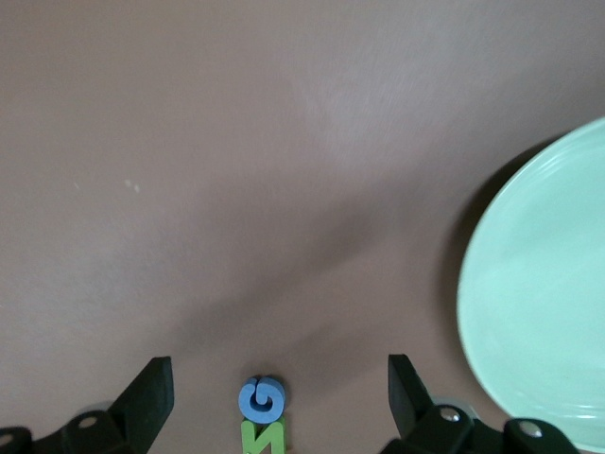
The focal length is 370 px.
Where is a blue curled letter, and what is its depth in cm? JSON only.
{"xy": [261, 397], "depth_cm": 24.5}
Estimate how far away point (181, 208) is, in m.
0.231
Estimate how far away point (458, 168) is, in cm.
21.4
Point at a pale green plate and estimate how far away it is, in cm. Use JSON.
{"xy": [532, 286], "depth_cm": 22.0}
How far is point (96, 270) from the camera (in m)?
0.243
